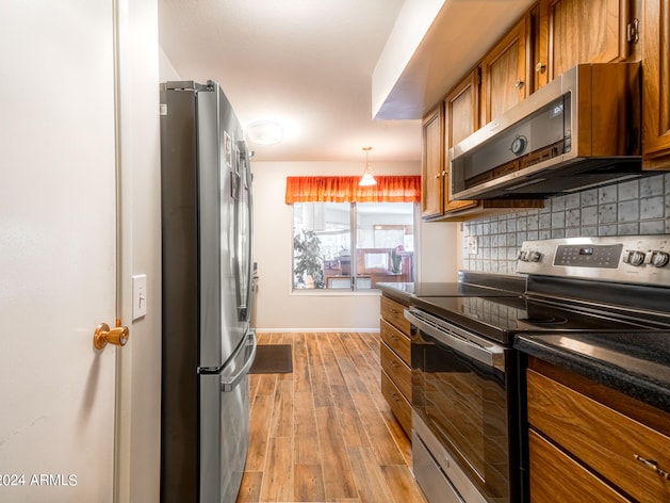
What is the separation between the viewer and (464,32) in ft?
5.11

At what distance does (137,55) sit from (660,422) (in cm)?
152

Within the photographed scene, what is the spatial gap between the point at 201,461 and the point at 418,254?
14.2ft

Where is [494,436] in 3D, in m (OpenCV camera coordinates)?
(0.49, 0.57, 1.04)

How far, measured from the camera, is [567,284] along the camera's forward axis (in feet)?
4.83

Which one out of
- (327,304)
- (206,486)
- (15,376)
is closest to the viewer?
(15,376)

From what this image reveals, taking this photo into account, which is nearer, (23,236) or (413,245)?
(23,236)

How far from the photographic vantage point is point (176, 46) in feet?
7.21

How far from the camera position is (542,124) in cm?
120

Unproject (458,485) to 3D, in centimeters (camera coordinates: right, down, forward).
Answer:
(46, 88, 127)

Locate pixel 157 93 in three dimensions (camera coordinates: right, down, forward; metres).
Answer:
(-0.60, -0.53, 1.14)

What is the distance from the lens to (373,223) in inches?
203

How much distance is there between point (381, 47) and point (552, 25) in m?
1.16

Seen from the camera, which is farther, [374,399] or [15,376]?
[374,399]

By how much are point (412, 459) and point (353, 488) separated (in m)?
0.35

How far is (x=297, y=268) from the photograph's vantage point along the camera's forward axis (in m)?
5.08

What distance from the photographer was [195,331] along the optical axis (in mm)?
1198

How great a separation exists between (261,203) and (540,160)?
13.7ft

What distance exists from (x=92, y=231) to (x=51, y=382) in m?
0.33

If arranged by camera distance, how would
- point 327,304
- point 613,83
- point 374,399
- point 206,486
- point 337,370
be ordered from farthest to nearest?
point 327,304 → point 337,370 → point 374,399 → point 206,486 → point 613,83

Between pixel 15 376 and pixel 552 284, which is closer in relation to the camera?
pixel 15 376

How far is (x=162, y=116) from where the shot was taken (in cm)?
120

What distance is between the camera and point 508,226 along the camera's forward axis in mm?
2154
